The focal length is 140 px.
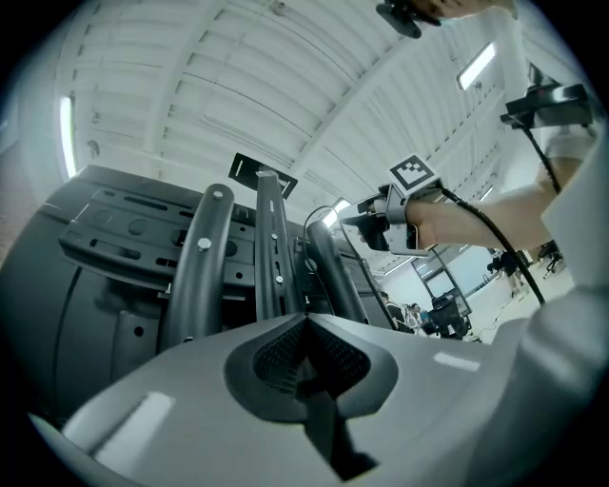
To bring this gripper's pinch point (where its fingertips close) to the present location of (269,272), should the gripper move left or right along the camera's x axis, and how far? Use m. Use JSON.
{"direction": "left", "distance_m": 0.057}

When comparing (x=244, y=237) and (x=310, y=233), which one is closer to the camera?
(x=244, y=237)

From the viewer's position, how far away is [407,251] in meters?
0.176

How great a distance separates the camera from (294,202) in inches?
75.78

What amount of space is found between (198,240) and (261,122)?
1.518 metres

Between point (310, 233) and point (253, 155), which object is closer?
point (310, 233)

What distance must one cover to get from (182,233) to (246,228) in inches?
4.04

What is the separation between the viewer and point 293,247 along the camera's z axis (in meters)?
0.279

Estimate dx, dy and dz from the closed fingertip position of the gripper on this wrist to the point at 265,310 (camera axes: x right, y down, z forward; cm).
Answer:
(-5.4, 2.8, 5.3)

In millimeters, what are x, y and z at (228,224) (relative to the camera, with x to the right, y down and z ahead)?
(-95, -24, 169)

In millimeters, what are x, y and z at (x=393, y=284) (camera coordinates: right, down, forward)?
(3262, 1485, 4625)

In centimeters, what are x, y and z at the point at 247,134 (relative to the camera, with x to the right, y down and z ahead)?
(-53.9, -106.0, 113.2)

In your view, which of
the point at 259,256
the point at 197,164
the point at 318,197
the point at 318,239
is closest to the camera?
the point at 259,256

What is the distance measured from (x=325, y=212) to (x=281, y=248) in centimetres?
150.9

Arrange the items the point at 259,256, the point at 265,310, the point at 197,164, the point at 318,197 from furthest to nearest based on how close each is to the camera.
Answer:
the point at 318,197
the point at 197,164
the point at 259,256
the point at 265,310

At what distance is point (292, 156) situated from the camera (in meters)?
1.421

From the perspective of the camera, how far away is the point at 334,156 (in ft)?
4.925

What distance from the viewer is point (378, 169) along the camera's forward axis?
173.6cm

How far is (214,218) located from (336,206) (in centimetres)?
154.7

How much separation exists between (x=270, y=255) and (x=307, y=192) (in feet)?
5.801

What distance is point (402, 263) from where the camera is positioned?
4.368 meters

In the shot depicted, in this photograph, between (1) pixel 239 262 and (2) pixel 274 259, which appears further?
(2) pixel 274 259

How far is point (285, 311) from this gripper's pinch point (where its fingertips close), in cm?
8.2

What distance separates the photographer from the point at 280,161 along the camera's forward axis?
4.709 feet

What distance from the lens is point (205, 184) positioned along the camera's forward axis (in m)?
1.404

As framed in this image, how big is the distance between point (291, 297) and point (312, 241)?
0.131 meters

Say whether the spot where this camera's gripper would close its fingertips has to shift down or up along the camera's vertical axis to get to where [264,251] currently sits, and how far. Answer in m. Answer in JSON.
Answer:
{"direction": "up", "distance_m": 0.042}
